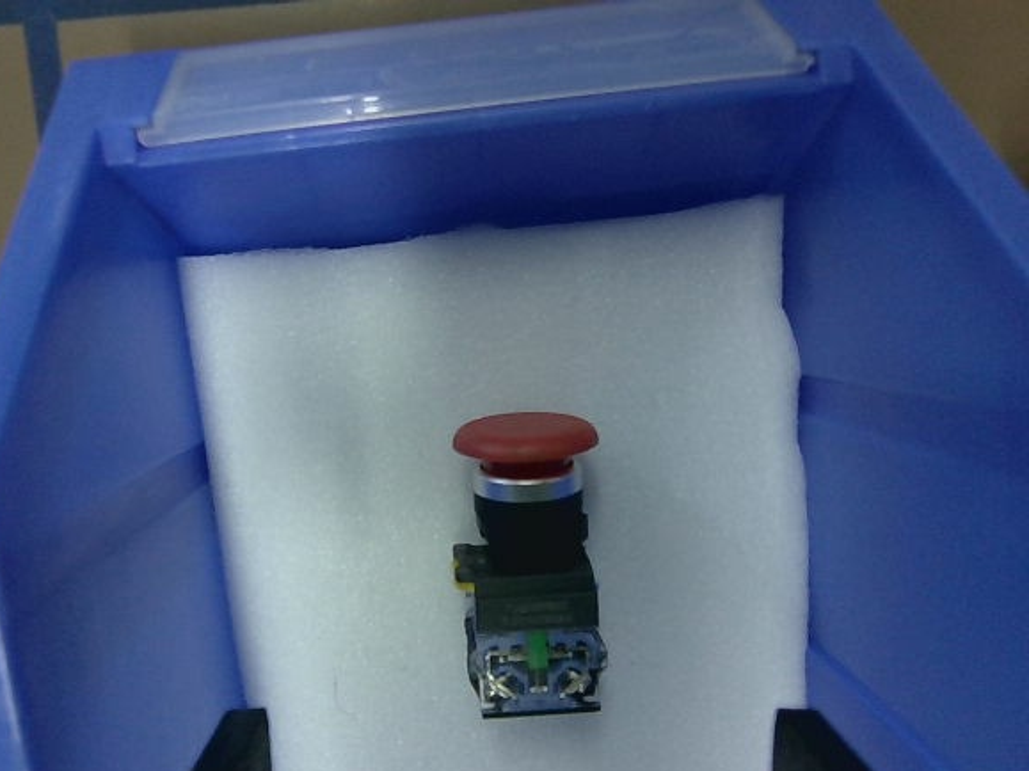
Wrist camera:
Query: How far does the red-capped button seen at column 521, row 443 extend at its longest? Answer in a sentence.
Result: At full length, the red-capped button seen at column 521, row 443 measures close to 1.4in.
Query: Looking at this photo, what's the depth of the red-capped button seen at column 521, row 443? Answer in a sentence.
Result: The red-capped button seen at column 521, row 443 has a depth from the camera of 8.1in.
